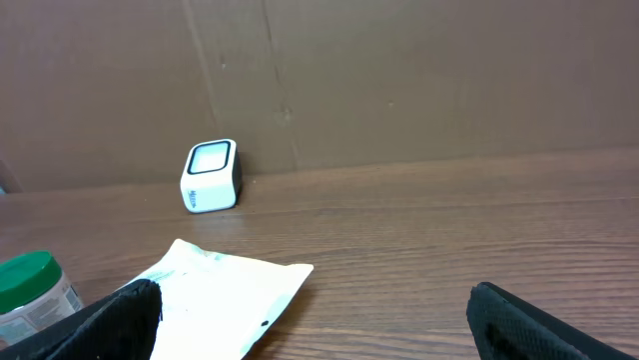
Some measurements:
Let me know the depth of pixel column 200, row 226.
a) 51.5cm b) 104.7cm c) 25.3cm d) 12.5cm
a
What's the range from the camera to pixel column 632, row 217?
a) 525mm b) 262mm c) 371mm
c
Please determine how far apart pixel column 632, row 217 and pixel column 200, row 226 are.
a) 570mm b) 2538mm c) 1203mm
a
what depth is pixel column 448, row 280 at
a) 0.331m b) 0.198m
a
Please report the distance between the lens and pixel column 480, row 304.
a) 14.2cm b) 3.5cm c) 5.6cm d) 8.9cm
d
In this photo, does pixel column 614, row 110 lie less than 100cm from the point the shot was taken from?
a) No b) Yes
b
